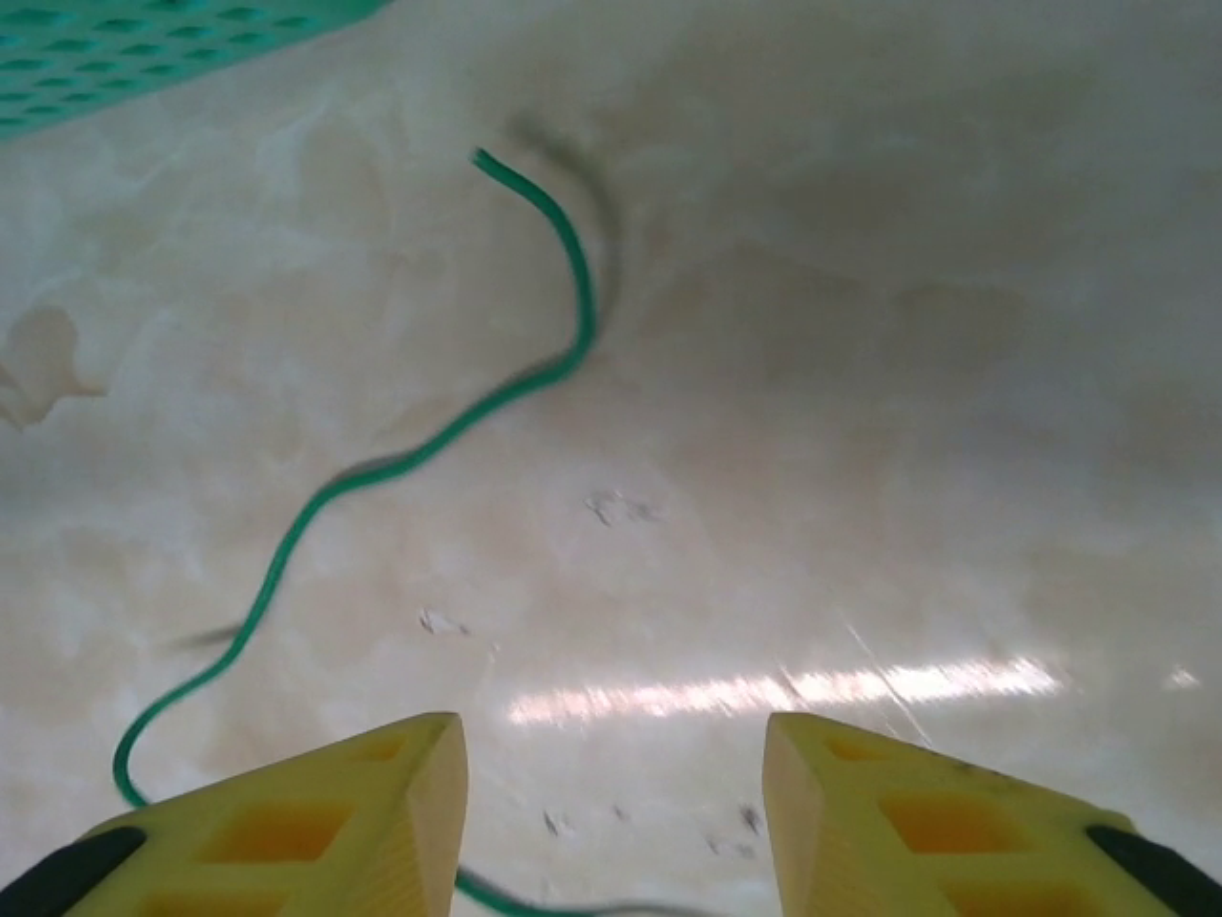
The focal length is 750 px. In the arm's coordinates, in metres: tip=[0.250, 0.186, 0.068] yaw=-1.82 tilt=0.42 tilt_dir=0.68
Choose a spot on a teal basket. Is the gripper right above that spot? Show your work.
Teal basket: pixel (73, 56)
Going straight down, the gripper lands at: (715, 589)
Offset right in the image: about -0.117 m
Offset up in the image: about 0.099 m
Image right, in the arm's axes = (cos(yaw), sin(yaw)) = (cos(-1.82), sin(-1.82)) = (-0.247, -0.969)
Image up, in the arm's axes = (-sin(yaw), cos(yaw)) = (0.969, -0.247)
Move = offset right * image right + offset up * image up = -0.117 * (-0.247, -0.969) + 0.099 * (0.969, -0.247) = (0.125, 0.089) m
Target = tip + move = (0.250, 0.186) + (0.125, 0.089) = (0.375, 0.275) m
Length of the move = sqrt(0.125^2 + 0.089^2) = 0.153 m
Lined up (within 0.02 m)? 0.153 >= 0.02, so no
